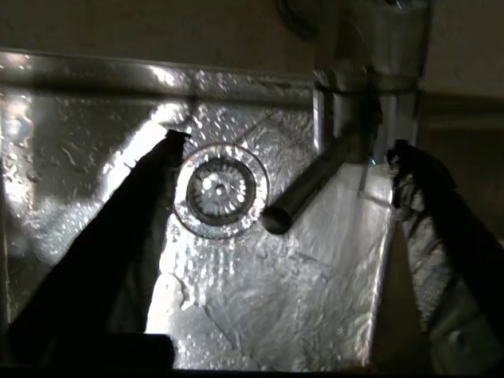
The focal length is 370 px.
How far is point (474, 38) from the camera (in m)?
0.246
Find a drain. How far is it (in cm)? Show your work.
Pixel: (221, 180)
Edges: (212, 238), (231, 144)
Apparent size = sqrt((231 - 212)^2 + (238 - 144)^2) = 96 px
True size: about 11.4 cm
Depth = focal length * true size / apparent size = 370 * 11.4 / 96 = 43.9 cm
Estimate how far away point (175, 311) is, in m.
0.465
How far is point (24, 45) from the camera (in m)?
0.178
